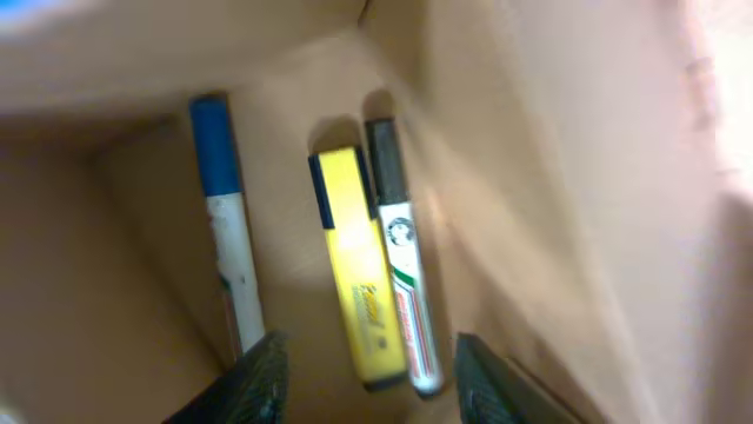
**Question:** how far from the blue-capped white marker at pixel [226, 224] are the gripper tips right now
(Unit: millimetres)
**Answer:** Looks like 97 millimetres.

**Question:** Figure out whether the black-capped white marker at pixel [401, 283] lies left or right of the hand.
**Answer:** Pretty sure it's right.

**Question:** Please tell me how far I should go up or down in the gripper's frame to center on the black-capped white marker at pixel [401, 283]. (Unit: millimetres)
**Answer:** Move 35 millimetres down.

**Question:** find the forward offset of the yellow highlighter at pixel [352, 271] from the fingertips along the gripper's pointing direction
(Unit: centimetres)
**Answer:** About 8 centimetres.

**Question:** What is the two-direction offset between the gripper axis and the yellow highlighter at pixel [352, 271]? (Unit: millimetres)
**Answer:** You'd move 10 millimetres left and 27 millimetres down.

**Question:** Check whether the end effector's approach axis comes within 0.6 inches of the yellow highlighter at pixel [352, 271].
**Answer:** Nope

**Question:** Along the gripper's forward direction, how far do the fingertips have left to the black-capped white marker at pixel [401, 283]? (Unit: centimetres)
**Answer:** Around 8 centimetres forward.

